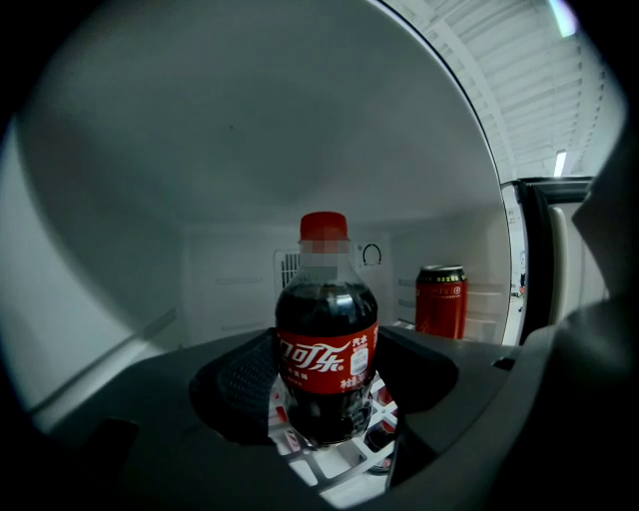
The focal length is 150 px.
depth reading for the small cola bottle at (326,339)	5.8 centimetres.
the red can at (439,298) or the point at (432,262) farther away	The point at (432,262).
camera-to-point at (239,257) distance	17.1 centimetres.
